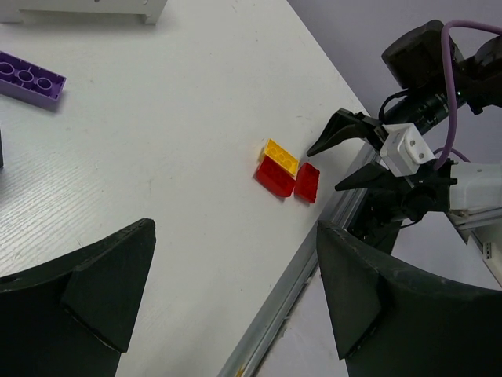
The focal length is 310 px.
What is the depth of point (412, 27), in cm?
64.0
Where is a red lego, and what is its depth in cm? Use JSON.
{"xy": [307, 178], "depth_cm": 49.5}
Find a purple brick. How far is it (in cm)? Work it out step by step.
Pixel: (25, 82)
Opposite edges: (21, 100), (33, 64)
Size in pixels = √((33 − 21)² + (100 − 64)²) = 38 px
True size ≈ 3.8 cm
Distance = focal length × true size ÷ size in pixels = 310 × 3.8 ÷ 38 = 31.0 cm
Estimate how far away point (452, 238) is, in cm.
76.9
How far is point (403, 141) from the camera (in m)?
0.34
